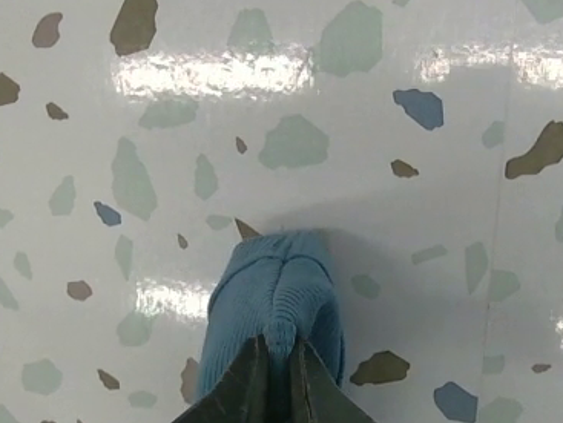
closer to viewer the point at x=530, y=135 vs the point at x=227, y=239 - the point at x=530, y=135
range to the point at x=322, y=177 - 19 cm
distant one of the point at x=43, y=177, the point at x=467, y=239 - the point at x=43, y=177
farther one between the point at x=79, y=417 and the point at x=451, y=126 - the point at x=79, y=417
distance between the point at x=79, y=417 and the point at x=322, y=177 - 13 cm
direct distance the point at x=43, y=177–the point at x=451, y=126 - 14 cm
